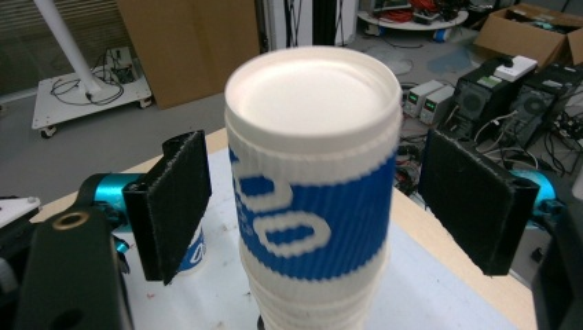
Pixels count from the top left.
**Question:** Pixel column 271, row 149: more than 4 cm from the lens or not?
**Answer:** Yes

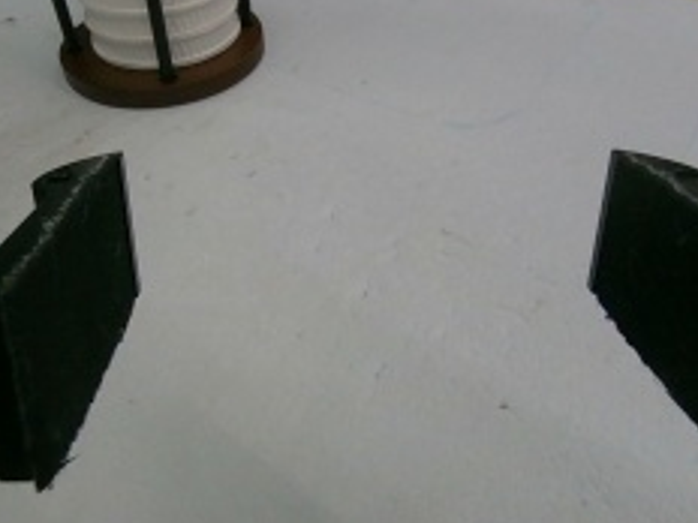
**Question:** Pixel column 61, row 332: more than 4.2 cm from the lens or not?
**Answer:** Yes

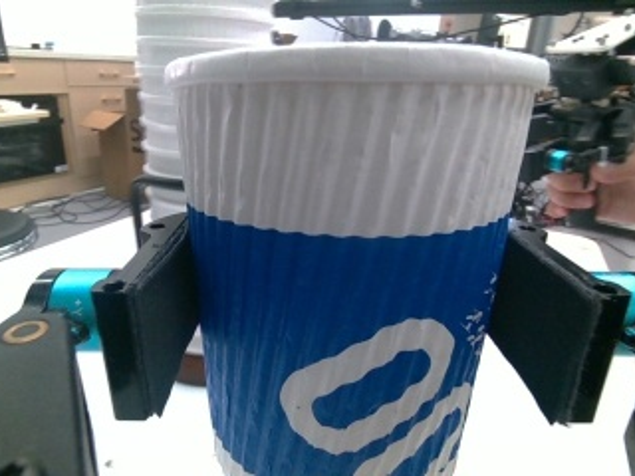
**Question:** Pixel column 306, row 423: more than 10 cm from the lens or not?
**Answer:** No

